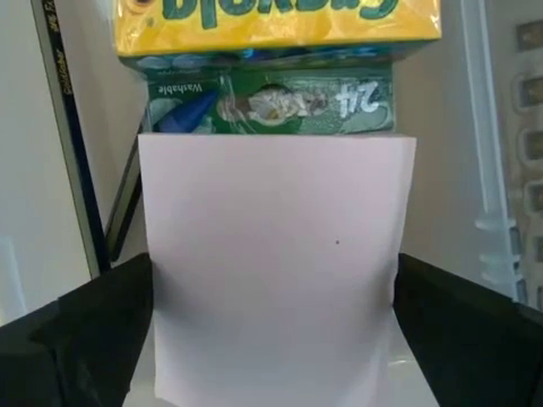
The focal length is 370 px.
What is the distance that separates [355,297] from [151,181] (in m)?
0.06

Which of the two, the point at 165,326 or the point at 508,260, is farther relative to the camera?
the point at 508,260

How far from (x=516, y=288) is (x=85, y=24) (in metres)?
0.17

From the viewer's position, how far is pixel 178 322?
101 mm

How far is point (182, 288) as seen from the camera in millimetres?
98

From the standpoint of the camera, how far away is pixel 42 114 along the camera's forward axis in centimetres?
12.6

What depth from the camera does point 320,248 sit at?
0.09m

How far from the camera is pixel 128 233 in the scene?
0.13m

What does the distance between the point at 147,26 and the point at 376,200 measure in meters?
0.07

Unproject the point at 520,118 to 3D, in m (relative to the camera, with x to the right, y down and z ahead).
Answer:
(0.079, -0.027, 0.122)

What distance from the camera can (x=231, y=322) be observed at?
0.325 ft

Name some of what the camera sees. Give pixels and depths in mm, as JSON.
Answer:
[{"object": "dark pencil", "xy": [67, 124], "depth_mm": 111}]

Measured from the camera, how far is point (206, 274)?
0.10 meters

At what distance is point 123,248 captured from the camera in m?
0.13

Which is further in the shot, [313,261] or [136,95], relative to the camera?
[136,95]

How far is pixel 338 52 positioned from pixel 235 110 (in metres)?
0.03

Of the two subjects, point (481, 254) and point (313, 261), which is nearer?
point (313, 261)

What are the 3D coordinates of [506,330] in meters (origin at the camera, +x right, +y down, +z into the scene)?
(0.041, 0.022, 0.067)
